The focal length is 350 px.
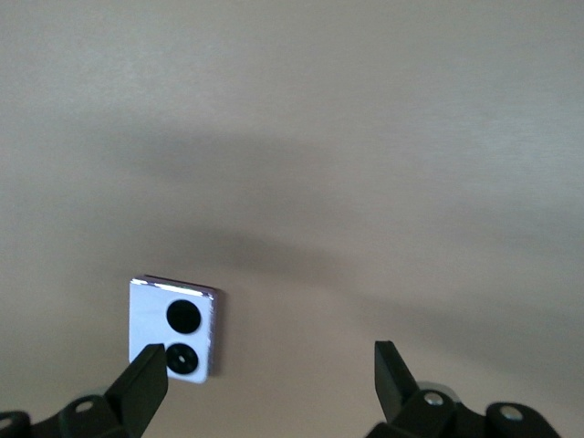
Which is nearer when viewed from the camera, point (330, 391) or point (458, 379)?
point (458, 379)

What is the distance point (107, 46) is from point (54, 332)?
266 millimetres

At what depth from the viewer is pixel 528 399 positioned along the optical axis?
0.889ft

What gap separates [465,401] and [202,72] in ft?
1.08

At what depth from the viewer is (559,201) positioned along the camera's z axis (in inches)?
9.44

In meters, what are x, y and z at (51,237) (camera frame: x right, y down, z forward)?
(-0.219, 0.016, 0.316)

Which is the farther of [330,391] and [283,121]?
[330,391]

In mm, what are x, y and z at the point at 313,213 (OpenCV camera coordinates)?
(15, -6, 271)

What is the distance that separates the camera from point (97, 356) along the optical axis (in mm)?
333

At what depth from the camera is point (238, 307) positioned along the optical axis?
0.30 meters

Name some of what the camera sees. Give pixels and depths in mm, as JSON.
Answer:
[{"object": "phone", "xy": [173, 328], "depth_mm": 295}]

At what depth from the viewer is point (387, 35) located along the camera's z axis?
0.24 m

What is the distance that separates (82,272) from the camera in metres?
0.32

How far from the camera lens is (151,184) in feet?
0.95

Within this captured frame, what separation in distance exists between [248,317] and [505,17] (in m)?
0.28

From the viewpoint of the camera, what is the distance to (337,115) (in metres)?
0.25

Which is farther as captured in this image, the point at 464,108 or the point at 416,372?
the point at 416,372

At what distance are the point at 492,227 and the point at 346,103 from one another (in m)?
0.14
